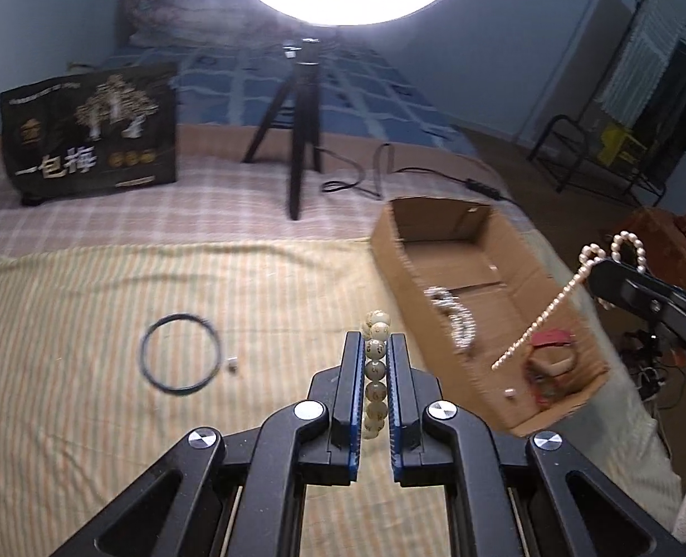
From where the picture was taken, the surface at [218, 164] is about 16.4 inches away.
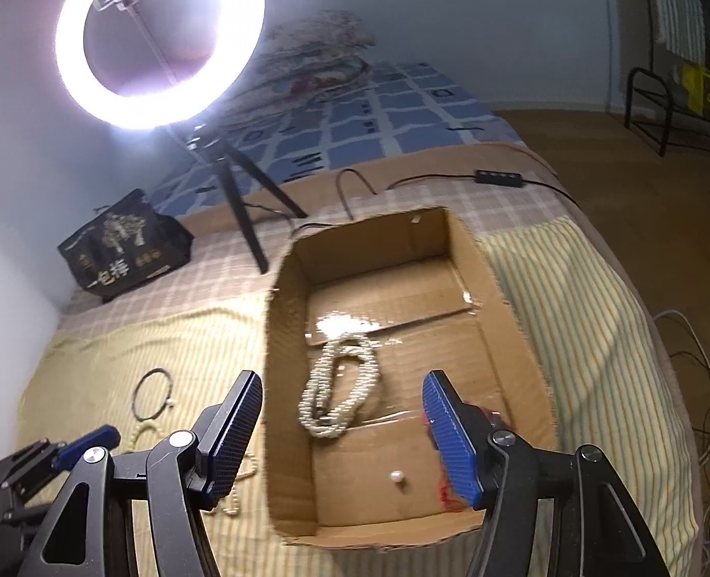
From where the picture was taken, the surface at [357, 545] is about 4.9 inches away.
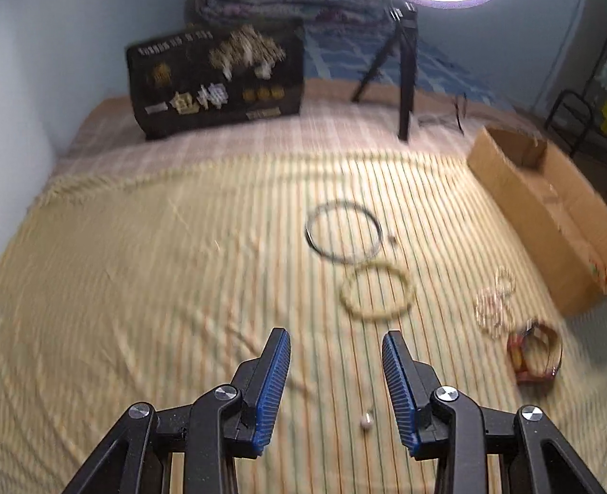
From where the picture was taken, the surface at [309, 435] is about 6.3 inches away.
